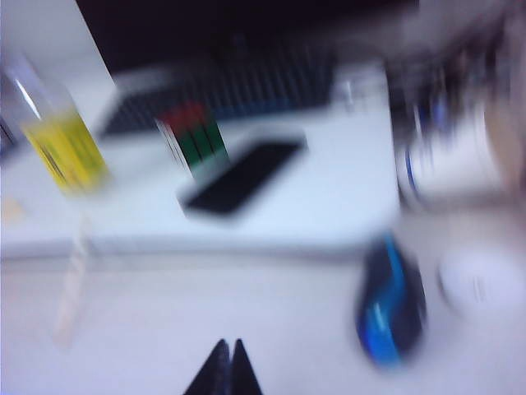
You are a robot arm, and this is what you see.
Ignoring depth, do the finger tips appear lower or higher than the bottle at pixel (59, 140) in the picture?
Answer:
The finger tips are lower in the picture.
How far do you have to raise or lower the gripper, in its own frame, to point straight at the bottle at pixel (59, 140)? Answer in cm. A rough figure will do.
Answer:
Move the gripper 9 cm down.
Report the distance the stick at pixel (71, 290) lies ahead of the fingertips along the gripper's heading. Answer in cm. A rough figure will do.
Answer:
26 cm ahead.
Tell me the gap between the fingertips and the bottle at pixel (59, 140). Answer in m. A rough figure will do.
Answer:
0.43 m from the fingertips.
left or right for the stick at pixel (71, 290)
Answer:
It's left for the stick at pixel (71, 290).
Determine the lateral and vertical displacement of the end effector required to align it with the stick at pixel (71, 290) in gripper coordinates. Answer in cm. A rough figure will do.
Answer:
It's 23 cm left and 25 cm down.
